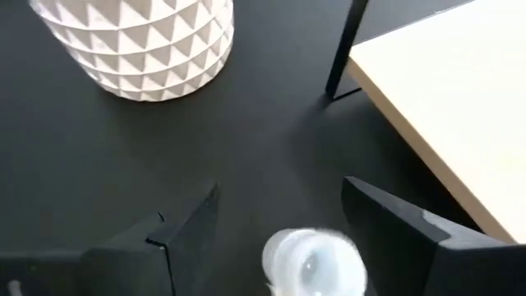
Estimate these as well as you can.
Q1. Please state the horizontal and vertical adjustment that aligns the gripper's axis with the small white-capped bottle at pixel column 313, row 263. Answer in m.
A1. Right 0.02 m, then down 0.06 m

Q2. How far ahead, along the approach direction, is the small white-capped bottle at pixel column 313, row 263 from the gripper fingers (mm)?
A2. Around 20 mm

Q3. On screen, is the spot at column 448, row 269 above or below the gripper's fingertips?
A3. Below

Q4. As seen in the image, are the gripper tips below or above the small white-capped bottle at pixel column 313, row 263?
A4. Above

